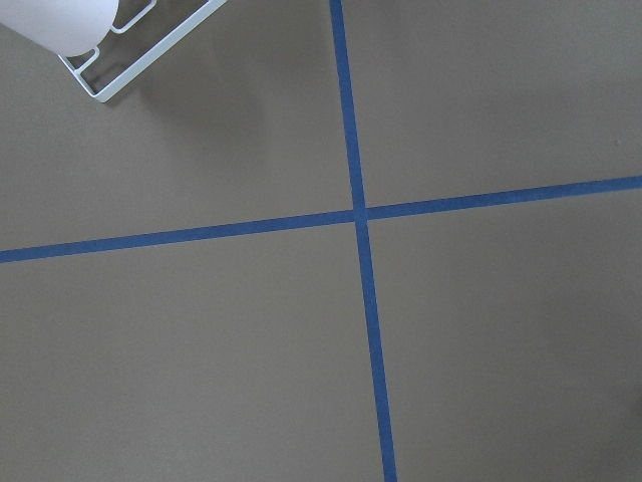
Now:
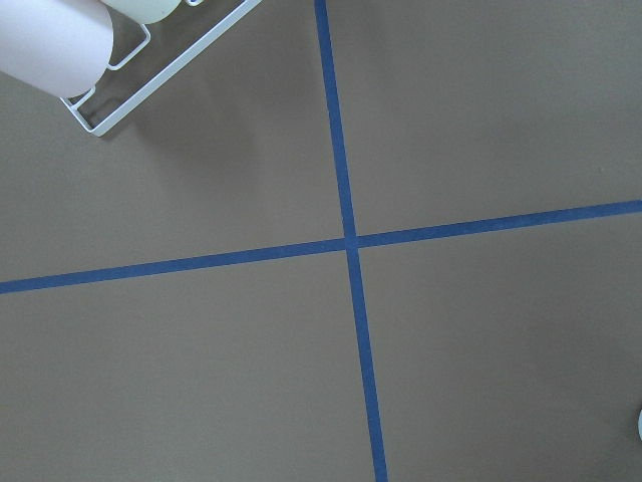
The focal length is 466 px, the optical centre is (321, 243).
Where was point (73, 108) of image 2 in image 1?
[76, 73]
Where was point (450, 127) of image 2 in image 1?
[464, 96]
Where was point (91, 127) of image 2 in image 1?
[95, 92]
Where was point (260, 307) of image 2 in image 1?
[266, 279]
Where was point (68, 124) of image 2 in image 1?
[71, 88]
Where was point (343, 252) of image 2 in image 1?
[352, 224]
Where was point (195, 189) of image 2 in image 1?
[200, 157]
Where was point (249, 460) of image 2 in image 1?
[253, 433]
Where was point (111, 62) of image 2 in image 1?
[115, 25]
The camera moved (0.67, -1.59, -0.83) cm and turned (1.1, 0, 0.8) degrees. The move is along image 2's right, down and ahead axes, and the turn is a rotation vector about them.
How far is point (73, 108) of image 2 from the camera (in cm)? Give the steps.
Same point in image 1: (76, 73)
Lens distortion: small
With the camera's turn undone = (76, 73) rotated by (-1.1, 0, -0.8) degrees = (75, 86)
Parallax in y = 86 − 108 = -22 px
Pixels from centre = 86 − 243 = -157 px
Depth = (focal length × move down − pixels from centre × move ahead) ÷ parallax = (466 × (-1.59) − (-157) × (-0.83)) ÷ (-22) = (-740.94 − 130.31) ÷ (-22) = -871.25 ÷ (-22) = 39.6 cm
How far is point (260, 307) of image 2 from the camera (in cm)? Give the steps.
Same point in image 1: (266, 279)
Lens distortion: small
With the camera's turn undone = (266, 279) rotated by (-1.1, 0, -0.8) degrees = (266, 289)
Parallax in y = 289 − 307 = -18 px
Pixels from centre = 289 − 243 = 46 px
Depth = (focal length × move down − pixels from centre × move ahead) ÷ parallax = (466 × (-1.59) − 46 × (-0.83)) ÷ (-18) = (-740.94 − (-38.18)) ÷ (-18) = -702.76 ÷ (-18) = 39.0 cm
